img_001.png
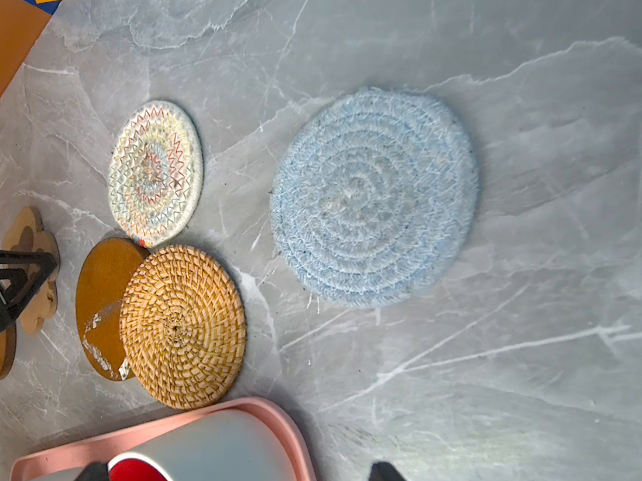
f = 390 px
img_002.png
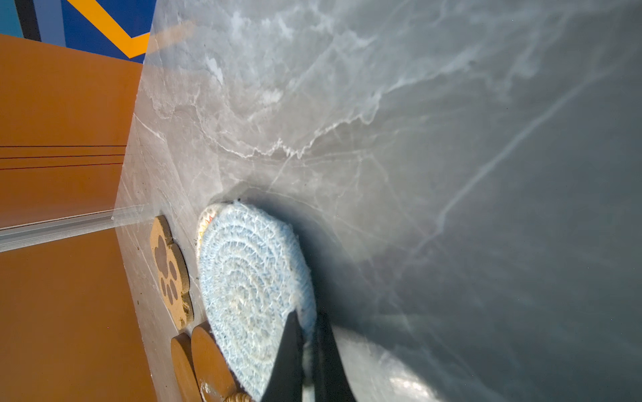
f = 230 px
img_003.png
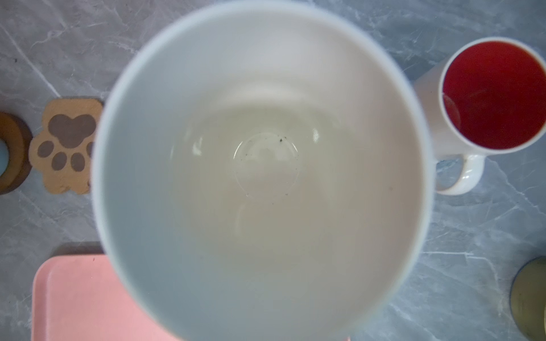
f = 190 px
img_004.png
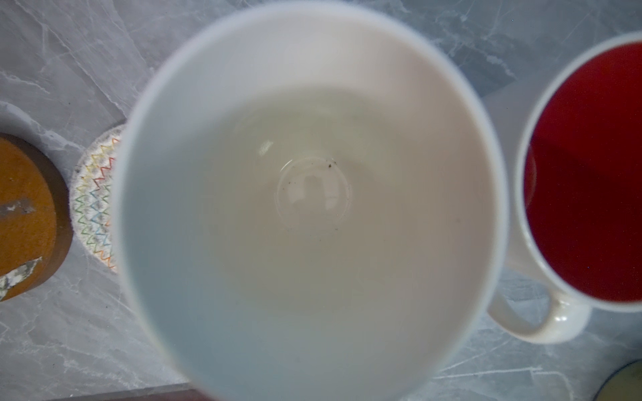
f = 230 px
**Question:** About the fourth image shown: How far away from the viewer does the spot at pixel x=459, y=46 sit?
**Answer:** 6.1 inches

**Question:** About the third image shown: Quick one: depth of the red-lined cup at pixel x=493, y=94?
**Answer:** 6.9 inches

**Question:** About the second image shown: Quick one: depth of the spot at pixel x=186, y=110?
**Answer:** 6.8 inches

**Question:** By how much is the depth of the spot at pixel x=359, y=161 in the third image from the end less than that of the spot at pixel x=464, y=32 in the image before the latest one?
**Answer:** 6.2 inches

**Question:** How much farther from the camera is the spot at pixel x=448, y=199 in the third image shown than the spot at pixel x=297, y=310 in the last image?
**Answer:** 5.5 inches

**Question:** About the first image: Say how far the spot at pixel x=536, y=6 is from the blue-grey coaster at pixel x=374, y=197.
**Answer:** 3.8 inches

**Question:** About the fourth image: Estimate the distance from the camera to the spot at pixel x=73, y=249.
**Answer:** 6.4 inches

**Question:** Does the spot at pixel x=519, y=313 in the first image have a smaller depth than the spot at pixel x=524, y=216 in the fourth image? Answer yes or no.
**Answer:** no

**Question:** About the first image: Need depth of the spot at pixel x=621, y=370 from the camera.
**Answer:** 6.8 inches

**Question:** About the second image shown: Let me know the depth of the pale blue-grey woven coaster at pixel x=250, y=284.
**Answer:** 4.6 inches

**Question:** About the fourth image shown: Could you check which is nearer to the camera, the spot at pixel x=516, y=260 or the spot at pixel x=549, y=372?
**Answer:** the spot at pixel x=516, y=260

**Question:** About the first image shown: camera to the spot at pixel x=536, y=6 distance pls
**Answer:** 7.5 inches

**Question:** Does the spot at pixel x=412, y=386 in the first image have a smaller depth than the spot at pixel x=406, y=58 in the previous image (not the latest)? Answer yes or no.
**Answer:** yes

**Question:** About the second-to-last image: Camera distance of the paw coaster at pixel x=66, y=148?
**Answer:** 10.0 inches

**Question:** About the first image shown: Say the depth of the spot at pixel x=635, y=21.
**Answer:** 7.0 inches

